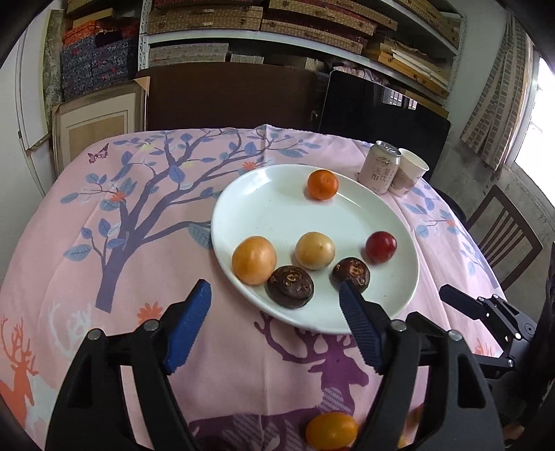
depth reading for the point at (203, 149) (centimeters): 37.6
the point at (246, 359) distance to camera (centimeters): 15.5
closest to lens, the point at (206, 191) or the point at (243, 300): point at (243, 300)
lens-to-point at (434, 148) distance (centimeters): 108.0
